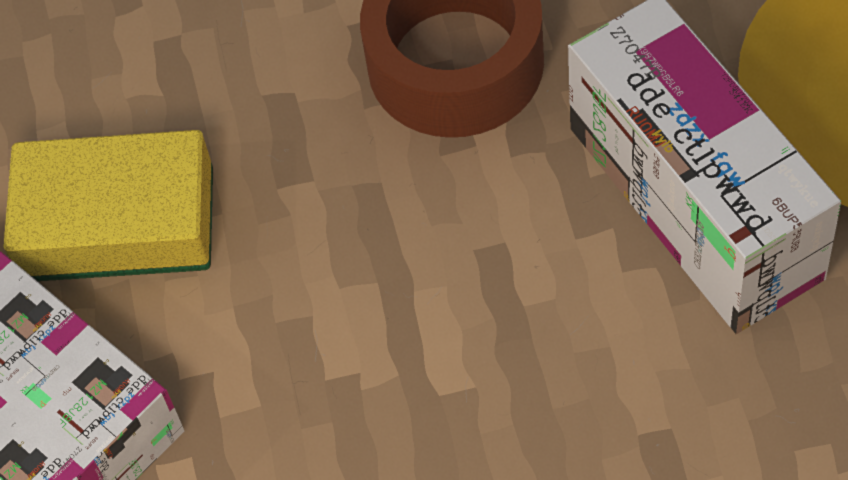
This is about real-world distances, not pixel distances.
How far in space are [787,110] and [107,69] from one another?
0.41 meters

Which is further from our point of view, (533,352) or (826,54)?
(826,54)

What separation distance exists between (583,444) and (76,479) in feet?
0.89

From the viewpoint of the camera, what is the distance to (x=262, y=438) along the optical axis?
1123 mm

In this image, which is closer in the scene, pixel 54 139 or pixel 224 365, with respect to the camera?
pixel 224 365

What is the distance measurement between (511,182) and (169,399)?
0.24 meters

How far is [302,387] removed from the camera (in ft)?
3.73

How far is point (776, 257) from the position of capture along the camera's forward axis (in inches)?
42.44

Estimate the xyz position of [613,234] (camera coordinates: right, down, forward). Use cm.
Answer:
(10.8, -0.3, 116.9)

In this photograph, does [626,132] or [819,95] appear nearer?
[626,132]

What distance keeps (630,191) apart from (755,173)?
0.10 meters

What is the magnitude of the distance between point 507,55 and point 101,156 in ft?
0.79

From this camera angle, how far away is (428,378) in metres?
1.13

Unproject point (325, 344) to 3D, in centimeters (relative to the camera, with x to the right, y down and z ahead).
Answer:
(-5.5, 5.9, 114.8)

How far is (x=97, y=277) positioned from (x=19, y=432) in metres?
0.13

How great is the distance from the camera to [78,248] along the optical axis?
3.773 feet

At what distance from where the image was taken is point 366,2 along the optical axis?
1.20 meters

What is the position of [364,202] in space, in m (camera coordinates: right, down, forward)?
(-0.035, -0.022, 1.192)

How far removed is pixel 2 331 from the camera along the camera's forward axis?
43.53 inches

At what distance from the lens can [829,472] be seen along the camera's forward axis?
108.7 centimetres

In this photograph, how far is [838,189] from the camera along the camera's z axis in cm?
115.2
